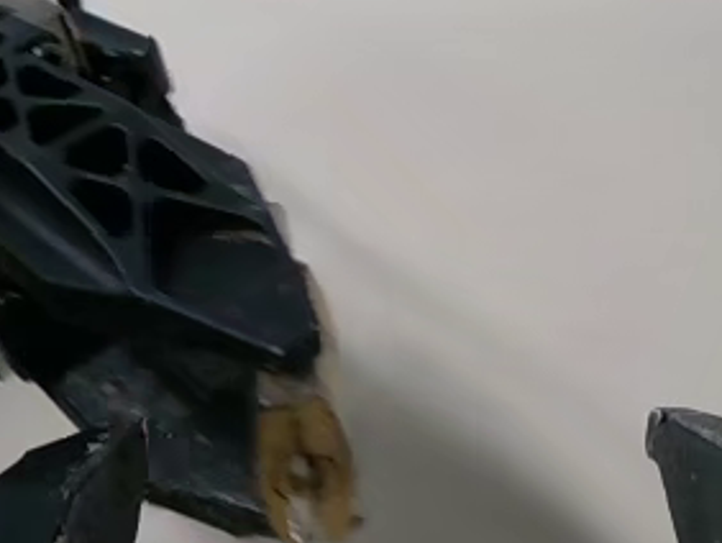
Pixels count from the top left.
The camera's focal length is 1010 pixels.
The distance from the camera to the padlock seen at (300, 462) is 11.9cm.
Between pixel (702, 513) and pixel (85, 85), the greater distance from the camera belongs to pixel (85, 85).
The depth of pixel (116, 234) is 11.7cm.
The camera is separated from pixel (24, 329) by 15.9cm.
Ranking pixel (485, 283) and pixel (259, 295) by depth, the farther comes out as pixel (485, 283).
